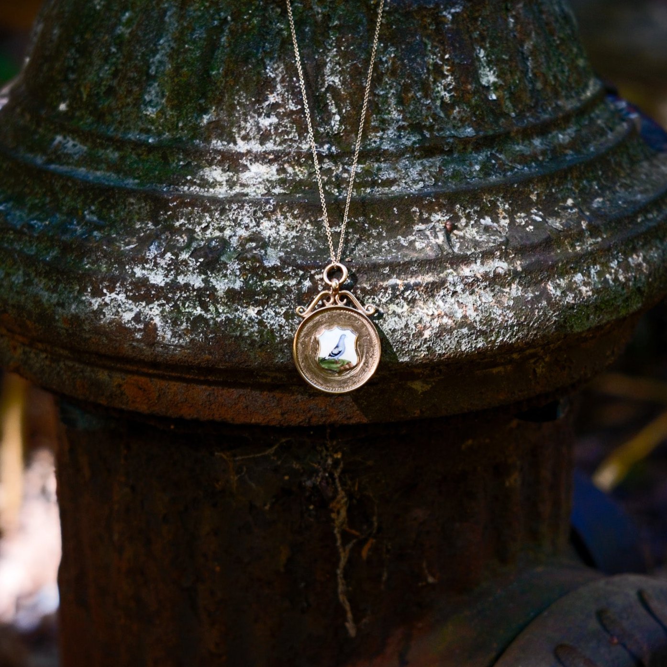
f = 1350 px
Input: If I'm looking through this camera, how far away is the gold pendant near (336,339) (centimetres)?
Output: about 44.0 cm
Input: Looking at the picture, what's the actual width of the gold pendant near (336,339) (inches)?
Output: about 1.1 in
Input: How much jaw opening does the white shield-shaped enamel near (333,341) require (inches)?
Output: about 0.5 in
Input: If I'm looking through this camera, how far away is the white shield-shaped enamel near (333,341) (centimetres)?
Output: about 43.9 cm
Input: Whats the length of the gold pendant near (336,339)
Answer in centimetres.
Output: about 4.2 cm
